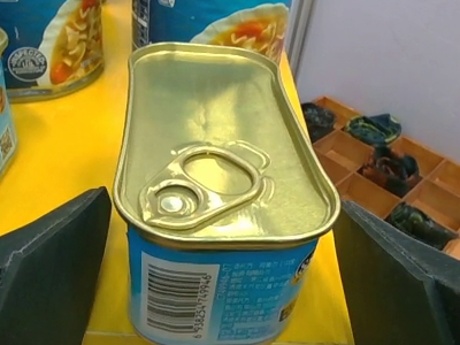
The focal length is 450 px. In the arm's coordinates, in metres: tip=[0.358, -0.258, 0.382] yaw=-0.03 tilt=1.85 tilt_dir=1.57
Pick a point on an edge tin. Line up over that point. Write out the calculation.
Edge tin: pixel (221, 181)
Spot straight below the gripper: (219, 204)
Offset right in the picture ≈ -0.001 m
Offset up in the picture ≈ -0.025 m (as if seen from straight overhead; perspective puts the point's pixel above the landing spot)
Picture right, in the arm's axes = (cos(yaw), sin(yaw)) = (cos(-0.03), sin(-0.03)) = (1.000, -0.030)
Picture up, in the arm's axes = (-sin(yaw), cos(yaw)) = (0.030, 1.000)
Move = offset right * picture right + offset up * picture up = -0.001 * (1.000, -0.030) + (-0.025) * (0.030, 1.000) = (-0.002, -0.025) m
New position = tip + move = (0.358, -0.258) + (-0.002, -0.025) = (0.356, -0.283) m
Distance to move = sqrt((-0.002)^2 + (-0.025)^2) = 0.025 m
Lined up already (within 0.02 m)? 0.025 >= 0.02, so no
